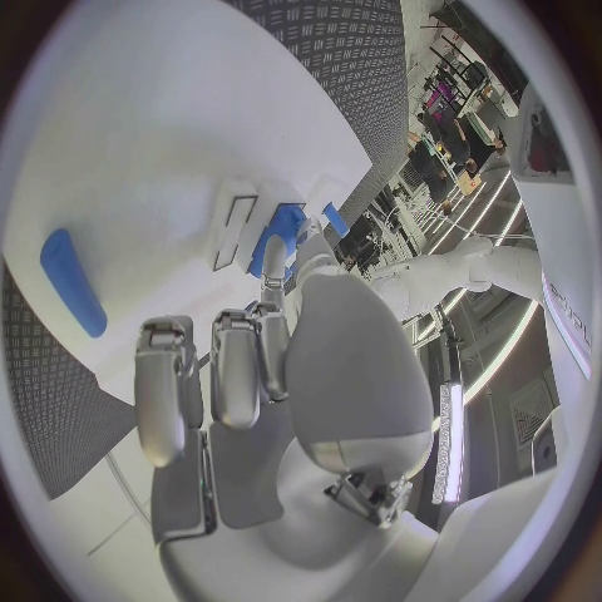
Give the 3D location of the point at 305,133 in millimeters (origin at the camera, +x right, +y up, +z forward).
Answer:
(7, 96, 99)

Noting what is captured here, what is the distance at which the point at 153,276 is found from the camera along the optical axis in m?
0.09

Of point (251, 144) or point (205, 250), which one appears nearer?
point (251, 144)

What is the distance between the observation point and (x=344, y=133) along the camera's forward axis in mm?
129

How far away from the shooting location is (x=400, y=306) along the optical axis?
332mm

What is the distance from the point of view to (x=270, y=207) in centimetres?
11.0

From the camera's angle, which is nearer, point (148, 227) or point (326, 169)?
point (148, 227)

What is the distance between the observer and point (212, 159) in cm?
6.8

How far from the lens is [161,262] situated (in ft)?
0.28

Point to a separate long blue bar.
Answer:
[73,297]

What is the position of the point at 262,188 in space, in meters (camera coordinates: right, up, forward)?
(-0.022, 0.061, 0.104)

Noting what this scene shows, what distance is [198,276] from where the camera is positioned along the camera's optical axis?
12.9cm

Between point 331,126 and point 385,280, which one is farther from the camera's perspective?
point 385,280

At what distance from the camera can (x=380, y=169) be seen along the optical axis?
1.070 ft

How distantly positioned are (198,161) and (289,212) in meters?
0.07

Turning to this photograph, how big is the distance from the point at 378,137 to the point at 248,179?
0.21m

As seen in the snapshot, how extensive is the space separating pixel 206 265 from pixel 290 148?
0.10 meters

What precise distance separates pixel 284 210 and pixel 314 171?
0.203 ft
